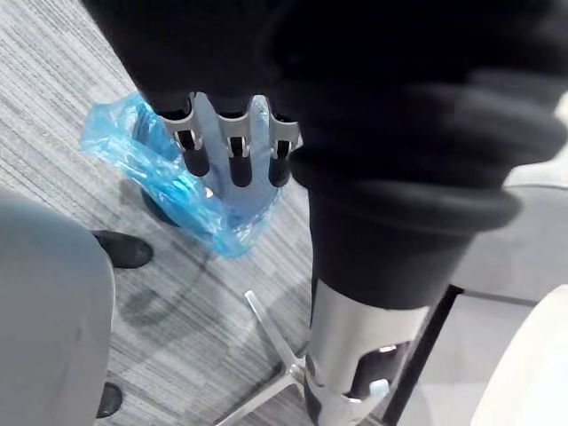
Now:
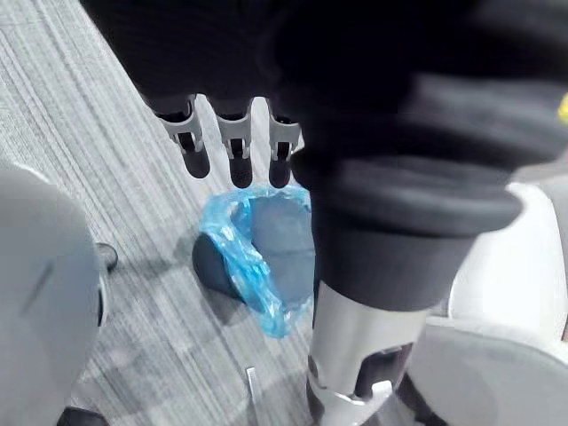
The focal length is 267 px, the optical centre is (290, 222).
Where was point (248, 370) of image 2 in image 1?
[246, 294]
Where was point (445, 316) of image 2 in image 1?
hidden
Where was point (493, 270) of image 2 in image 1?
hidden
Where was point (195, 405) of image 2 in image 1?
[203, 337]
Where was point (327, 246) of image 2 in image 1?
on the gripper
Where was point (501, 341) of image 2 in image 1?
hidden
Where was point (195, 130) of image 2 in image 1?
on the gripper
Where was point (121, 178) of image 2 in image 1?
[15, 132]
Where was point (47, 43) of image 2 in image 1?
out of view
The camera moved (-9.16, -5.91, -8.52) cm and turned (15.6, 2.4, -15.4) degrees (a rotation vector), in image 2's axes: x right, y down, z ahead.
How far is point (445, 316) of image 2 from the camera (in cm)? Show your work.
Match in image 1: hidden, so can't triangulate
Depth by eye: about 61.8 cm
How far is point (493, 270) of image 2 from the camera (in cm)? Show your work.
Match in image 1: hidden, so can't triangulate
Depth by eye: about 62.8 cm
